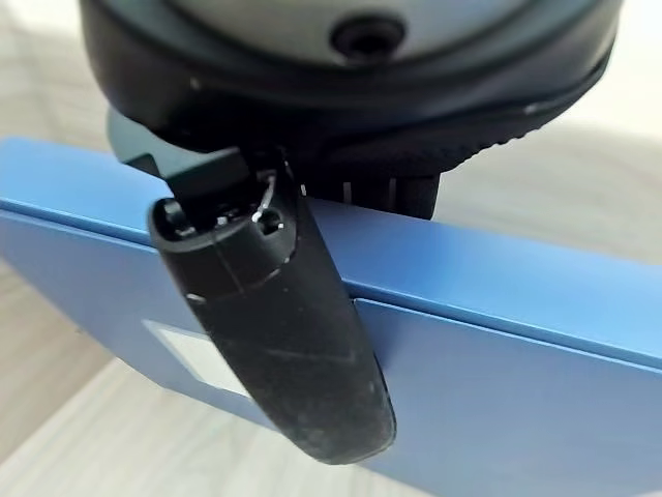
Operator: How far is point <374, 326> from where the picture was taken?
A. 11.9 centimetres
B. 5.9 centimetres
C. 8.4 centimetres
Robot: C.
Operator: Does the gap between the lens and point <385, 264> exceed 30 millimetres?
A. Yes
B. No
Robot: A.
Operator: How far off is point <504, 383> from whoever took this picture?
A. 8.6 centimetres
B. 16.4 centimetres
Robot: A.
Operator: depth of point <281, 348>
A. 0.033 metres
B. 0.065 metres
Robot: B.
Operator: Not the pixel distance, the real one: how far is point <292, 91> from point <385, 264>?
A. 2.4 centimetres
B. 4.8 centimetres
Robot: B.
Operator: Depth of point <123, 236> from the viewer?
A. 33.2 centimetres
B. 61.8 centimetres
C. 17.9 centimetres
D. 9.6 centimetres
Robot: D.
